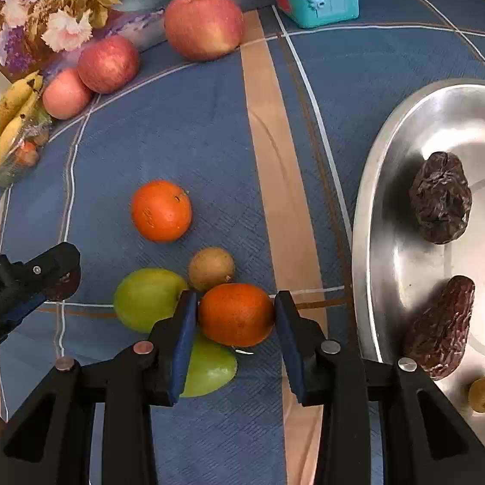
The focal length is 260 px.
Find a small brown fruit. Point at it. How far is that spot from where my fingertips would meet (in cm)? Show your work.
Where the fingertips would meet: at (235, 303), depth ≈ 12.9 cm
Small brown fruit: at (211, 268), depth ≈ 13.4 cm
Ahead = object depth - fingertip depth = 13.4 - 12.9 = 0.5 cm
Right of the fingertips ≈ -1.2 cm
Down from the fingertips ≈ -1.7 cm
Total distance = √(ahead² + right² + down²) = √(0.5² + (-1.2)² + (-1.7)²) = 2.1 cm
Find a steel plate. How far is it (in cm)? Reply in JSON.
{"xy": [395, 275], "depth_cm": 11.5}
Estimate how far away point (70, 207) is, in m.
0.223
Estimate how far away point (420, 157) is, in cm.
11.9
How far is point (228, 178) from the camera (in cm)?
16.6
